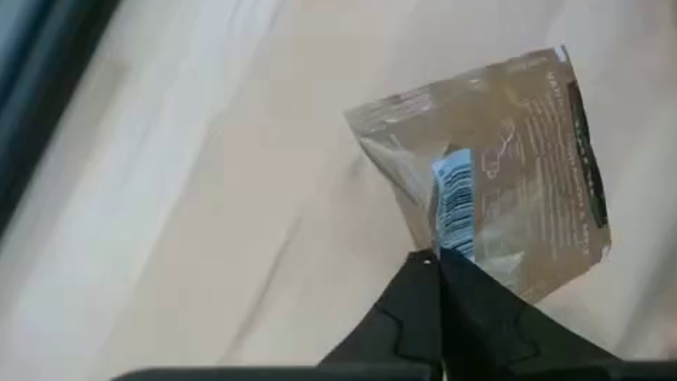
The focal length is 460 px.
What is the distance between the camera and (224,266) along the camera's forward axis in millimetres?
178

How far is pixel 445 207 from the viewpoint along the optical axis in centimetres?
11.0

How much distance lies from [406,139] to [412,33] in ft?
0.21

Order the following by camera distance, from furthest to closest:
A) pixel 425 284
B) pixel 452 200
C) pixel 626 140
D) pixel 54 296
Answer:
pixel 54 296 > pixel 626 140 > pixel 452 200 > pixel 425 284

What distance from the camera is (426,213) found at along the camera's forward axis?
0.11 m

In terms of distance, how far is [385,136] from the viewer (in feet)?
0.37

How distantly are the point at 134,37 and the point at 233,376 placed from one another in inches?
7.05

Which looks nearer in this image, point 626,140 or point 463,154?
point 463,154

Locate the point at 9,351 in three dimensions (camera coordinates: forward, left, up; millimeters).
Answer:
(202, 133, -65)

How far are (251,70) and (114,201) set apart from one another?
0.245ft

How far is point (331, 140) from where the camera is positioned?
0.547 ft

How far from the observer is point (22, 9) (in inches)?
6.94

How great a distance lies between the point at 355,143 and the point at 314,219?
3.1cm

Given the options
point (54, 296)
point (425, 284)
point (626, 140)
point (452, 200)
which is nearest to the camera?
point (425, 284)

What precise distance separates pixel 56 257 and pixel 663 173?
8.92 inches

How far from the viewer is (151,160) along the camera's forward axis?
0.604ft

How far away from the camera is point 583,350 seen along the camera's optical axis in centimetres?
5.8

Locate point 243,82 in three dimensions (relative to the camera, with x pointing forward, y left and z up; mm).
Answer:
(174, 35, 40)

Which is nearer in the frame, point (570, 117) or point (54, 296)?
point (570, 117)

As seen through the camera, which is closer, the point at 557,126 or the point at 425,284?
the point at 425,284

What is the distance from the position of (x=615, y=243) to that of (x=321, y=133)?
0.349 ft

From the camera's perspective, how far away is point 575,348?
0.191ft

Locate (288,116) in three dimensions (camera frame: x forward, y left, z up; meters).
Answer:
(0.170, 0.018, 0.027)
